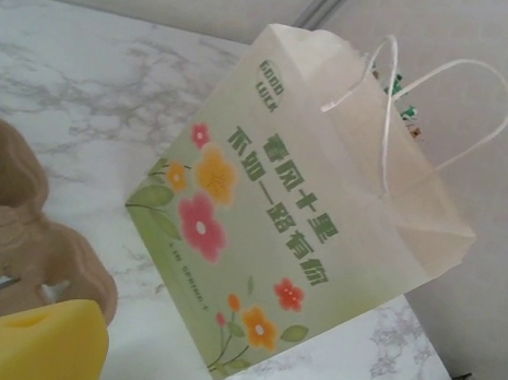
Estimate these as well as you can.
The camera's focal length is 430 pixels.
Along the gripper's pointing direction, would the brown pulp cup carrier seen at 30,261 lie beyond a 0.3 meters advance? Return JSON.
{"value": false}
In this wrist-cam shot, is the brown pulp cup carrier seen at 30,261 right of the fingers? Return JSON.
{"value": false}
